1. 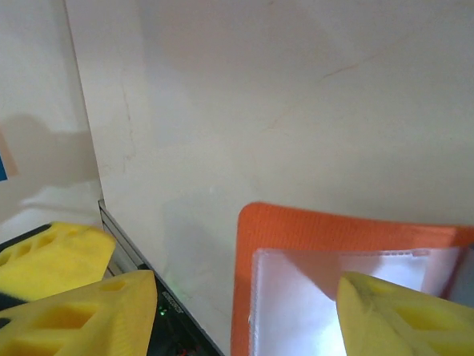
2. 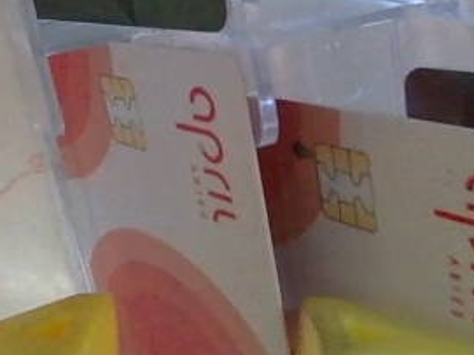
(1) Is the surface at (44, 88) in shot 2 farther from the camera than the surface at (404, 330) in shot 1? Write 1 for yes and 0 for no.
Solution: 1
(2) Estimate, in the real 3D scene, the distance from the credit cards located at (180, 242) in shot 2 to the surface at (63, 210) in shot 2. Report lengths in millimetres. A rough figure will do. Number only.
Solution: 39
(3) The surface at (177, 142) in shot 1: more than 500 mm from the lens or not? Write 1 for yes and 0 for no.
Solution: 0
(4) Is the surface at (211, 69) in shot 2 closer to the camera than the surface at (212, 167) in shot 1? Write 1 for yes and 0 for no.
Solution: 1
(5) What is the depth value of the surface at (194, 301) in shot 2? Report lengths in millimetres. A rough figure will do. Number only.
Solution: 108
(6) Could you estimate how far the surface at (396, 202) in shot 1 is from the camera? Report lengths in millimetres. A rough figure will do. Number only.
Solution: 117
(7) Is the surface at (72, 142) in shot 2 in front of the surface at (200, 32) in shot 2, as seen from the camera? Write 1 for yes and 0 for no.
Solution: 0
